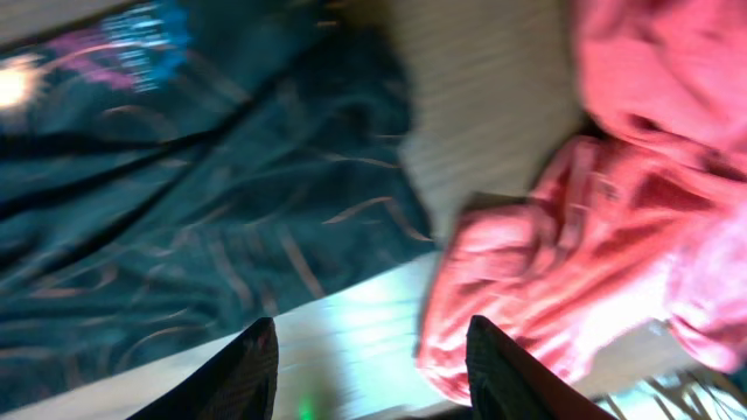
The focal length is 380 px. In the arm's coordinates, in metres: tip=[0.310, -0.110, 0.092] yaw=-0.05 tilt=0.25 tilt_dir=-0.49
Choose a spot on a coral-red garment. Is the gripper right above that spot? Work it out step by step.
Coral-red garment: pixel (615, 254)
Going straight down, the gripper lands at: (321, 172)
Offset right in the image ~ 0.162 m
Offset up in the image ~ -0.056 m
Image right, in the arm's axes = (cos(yaw), sin(yaw)) = (cos(-0.05), sin(-0.05)) = (0.999, -0.050)
Image up, in the arm's axes = (-sin(yaw), cos(yaw)) = (0.050, 0.999)
Move = offset right * image right + offset up * image up = 0.162 * (0.999, -0.050) + (-0.056) * (0.050, 0.999) = (0.159, -0.064) m
New position = tip + move = (0.310, -0.110) + (0.159, -0.064) = (0.469, -0.174) m
Distance to move = sqrt(0.159**2 + (-0.064)**2) = 0.171 m
Lined up (within 0.02 m)? 0.171 >= 0.02, so no
